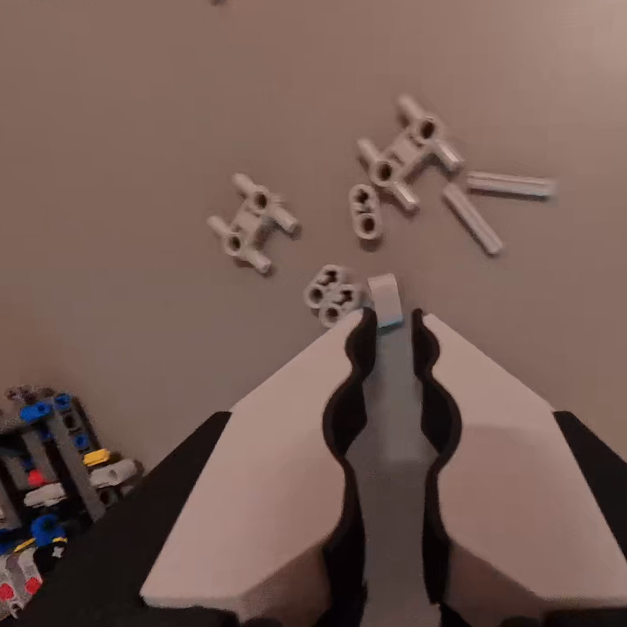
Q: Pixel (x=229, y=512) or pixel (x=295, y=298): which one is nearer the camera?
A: Pixel (x=229, y=512).
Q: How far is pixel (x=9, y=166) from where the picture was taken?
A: 8.3 inches.
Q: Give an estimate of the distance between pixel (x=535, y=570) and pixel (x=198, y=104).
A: 6.6 inches.
